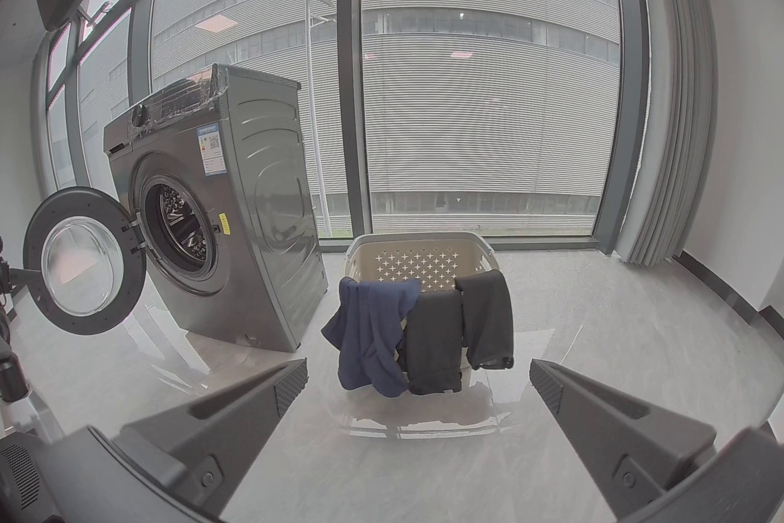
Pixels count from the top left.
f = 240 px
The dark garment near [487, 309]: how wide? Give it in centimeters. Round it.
11 cm

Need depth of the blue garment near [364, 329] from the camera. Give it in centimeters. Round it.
50 cm

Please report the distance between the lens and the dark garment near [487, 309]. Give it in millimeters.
487 mm

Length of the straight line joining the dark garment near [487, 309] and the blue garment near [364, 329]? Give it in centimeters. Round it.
27 cm

